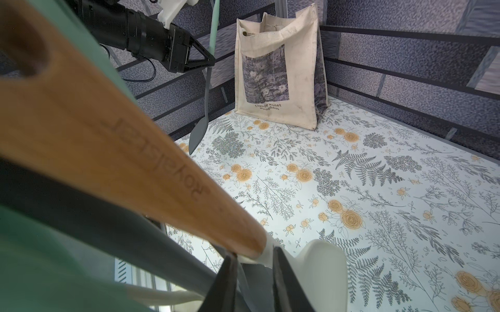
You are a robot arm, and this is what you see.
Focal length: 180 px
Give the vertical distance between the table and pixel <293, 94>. roughly 95 mm
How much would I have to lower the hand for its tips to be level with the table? roughly 292 mm
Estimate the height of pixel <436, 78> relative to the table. roughly 111 mm
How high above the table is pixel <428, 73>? roughly 122 mm
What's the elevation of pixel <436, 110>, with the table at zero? roughly 40 mm
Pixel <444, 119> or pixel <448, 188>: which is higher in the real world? pixel <444, 119>
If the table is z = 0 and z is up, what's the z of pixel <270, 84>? roughly 130 mm
